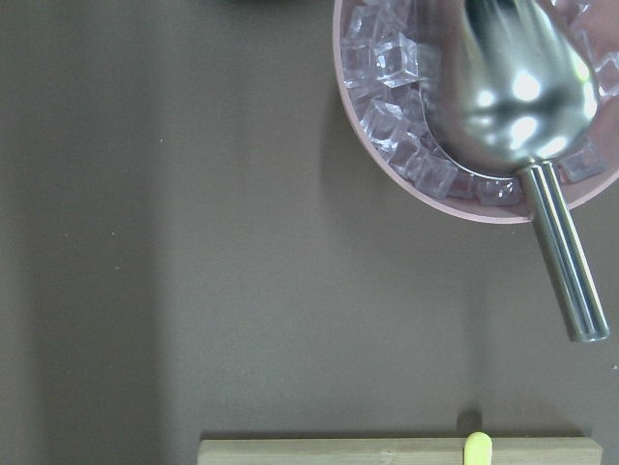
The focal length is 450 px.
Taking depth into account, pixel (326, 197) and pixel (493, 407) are 9 in apart.
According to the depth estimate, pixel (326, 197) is 13 in from the camera.
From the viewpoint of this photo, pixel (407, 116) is 11 in away.
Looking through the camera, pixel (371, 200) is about 13 in away.
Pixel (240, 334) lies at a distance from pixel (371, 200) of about 6 in.
